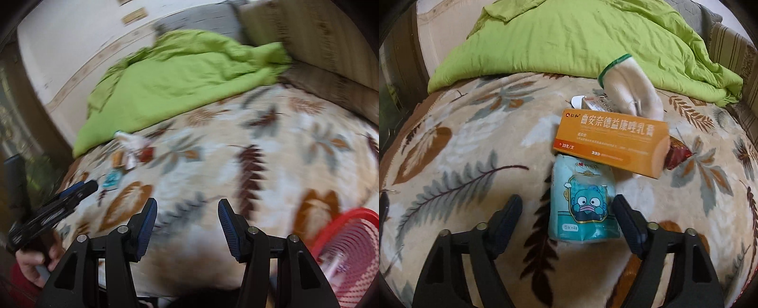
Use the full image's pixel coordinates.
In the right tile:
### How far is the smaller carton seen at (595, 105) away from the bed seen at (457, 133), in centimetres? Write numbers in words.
twenty-one centimetres

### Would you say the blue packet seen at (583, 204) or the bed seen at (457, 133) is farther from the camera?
the bed

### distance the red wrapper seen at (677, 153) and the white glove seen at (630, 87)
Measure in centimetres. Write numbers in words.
nine centimetres

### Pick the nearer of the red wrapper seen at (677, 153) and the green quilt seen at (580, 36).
the red wrapper

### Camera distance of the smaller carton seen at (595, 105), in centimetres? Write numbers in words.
sixteen centimetres

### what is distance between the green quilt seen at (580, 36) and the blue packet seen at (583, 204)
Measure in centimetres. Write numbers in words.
thirty-eight centimetres

